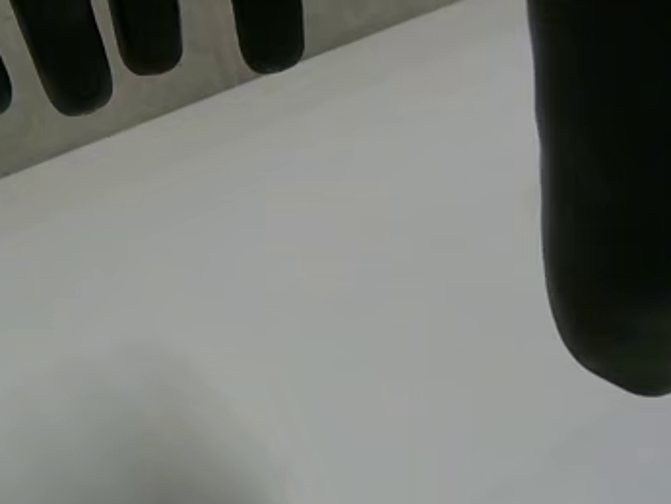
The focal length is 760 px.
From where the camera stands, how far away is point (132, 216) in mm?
485

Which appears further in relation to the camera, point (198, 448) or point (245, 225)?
point (245, 225)

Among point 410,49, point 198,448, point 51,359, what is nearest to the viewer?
point 198,448

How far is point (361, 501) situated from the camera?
0.833 ft

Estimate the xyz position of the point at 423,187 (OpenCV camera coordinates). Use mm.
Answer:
(49, -37, 436)

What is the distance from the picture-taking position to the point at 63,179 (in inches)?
23.06

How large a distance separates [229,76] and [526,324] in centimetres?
47.7

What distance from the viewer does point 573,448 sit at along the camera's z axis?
10.29 inches

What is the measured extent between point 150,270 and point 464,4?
533mm

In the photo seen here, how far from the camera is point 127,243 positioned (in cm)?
45.1

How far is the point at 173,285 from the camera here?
39.5 centimetres

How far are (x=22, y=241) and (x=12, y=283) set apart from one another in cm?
6.3

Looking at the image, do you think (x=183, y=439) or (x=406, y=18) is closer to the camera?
(x=183, y=439)

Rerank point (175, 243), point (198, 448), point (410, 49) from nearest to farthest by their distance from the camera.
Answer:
point (198, 448), point (175, 243), point (410, 49)

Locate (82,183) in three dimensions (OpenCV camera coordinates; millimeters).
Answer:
(-195, -53, 569)

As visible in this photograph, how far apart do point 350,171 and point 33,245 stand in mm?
209

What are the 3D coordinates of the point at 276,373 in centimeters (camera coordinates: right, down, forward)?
(-2.5, 5.0, 31.7)

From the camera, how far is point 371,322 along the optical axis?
335 millimetres

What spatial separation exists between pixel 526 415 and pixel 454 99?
31.8 centimetres

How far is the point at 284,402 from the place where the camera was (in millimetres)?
301

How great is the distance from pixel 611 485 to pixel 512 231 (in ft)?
0.515

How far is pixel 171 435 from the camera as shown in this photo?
295 mm

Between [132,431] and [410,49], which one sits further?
[410,49]
